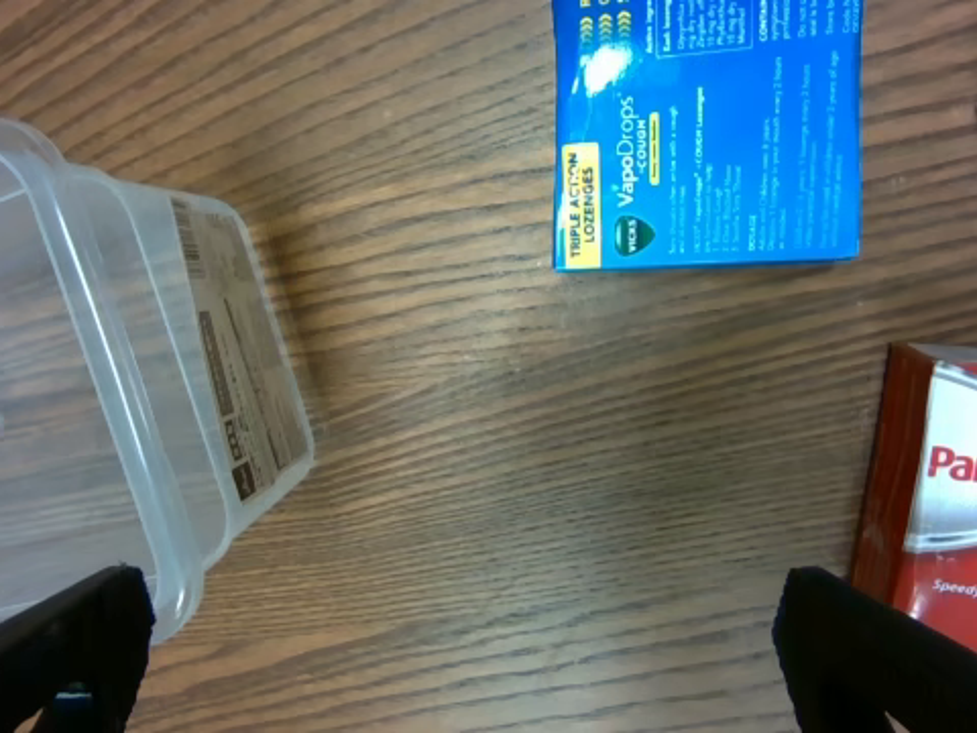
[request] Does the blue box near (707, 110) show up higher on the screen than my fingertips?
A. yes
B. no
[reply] A
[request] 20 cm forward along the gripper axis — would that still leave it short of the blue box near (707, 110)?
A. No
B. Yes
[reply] A
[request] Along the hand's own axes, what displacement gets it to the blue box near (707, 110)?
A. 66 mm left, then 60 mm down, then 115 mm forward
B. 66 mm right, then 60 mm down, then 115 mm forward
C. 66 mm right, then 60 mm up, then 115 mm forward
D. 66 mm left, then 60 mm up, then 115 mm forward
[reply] C
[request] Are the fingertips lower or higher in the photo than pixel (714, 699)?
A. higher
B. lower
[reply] A
